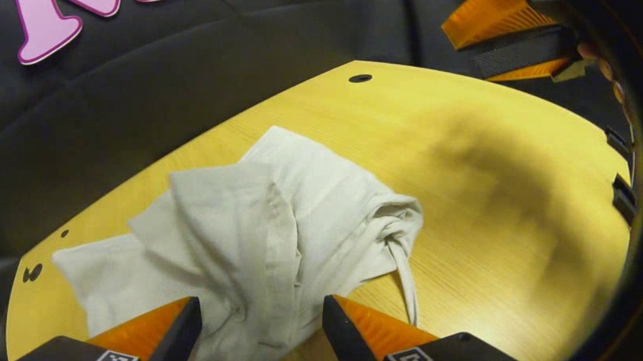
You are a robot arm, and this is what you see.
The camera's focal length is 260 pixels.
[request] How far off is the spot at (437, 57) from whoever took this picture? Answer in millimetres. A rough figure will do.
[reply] 579
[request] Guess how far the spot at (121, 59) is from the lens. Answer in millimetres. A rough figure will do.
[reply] 213
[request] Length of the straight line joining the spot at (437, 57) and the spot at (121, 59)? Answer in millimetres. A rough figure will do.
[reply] 713
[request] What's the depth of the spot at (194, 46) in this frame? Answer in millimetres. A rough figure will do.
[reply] 282
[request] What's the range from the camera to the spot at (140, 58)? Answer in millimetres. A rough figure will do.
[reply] 233
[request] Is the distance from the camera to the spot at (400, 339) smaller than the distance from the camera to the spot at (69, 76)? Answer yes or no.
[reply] yes
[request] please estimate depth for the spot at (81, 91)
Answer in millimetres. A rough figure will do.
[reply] 194
